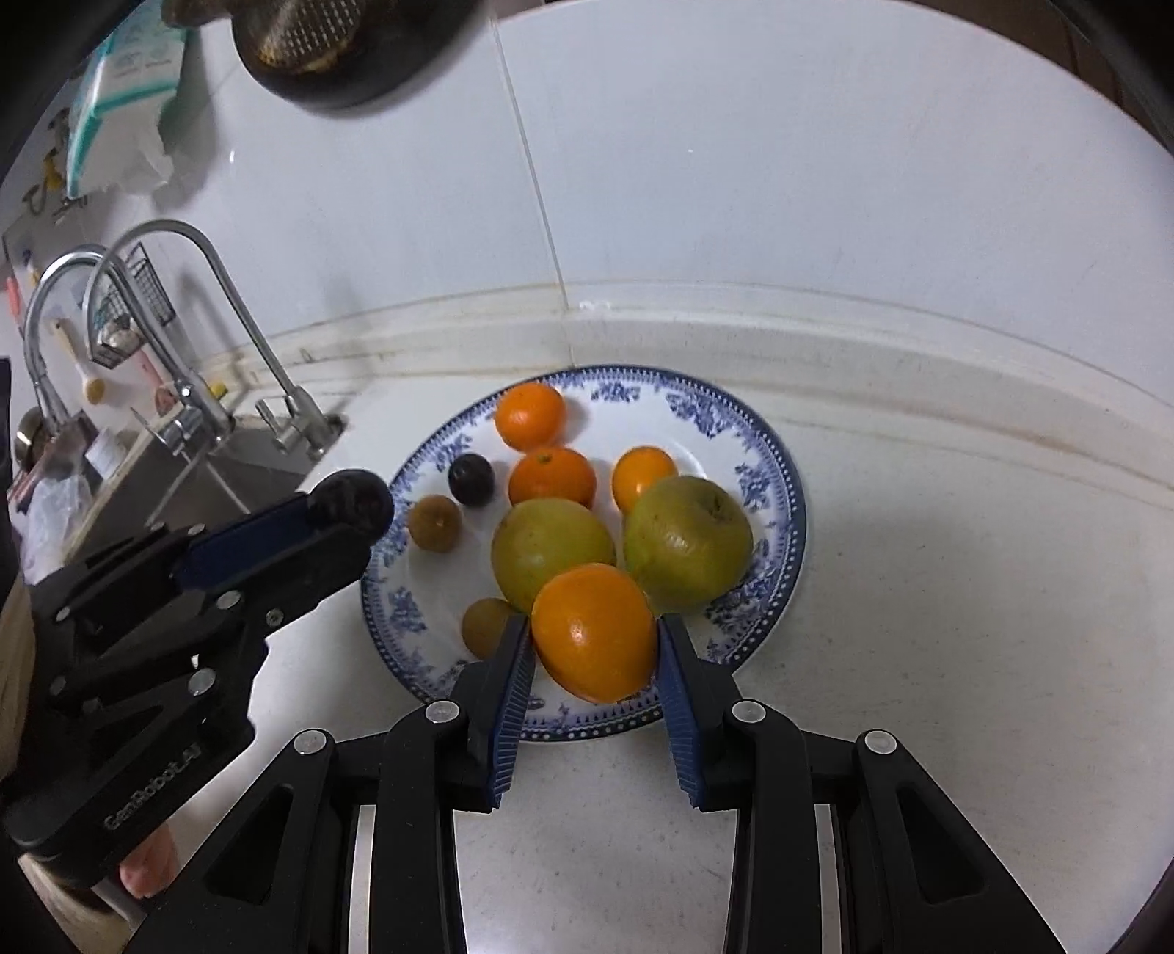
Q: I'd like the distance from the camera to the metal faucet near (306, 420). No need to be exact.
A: Its depth is about 32 cm.
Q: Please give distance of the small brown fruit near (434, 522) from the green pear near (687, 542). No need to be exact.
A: roughly 12 cm
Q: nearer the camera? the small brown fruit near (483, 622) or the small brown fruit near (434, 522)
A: The small brown fruit near (483, 622) sits closer.
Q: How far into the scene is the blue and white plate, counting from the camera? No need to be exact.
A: I'd say 20 cm.
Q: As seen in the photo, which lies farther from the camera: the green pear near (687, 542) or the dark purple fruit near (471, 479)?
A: The dark purple fruit is the more distant one.
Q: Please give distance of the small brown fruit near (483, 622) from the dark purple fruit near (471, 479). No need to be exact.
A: About 9 cm, straight-line.
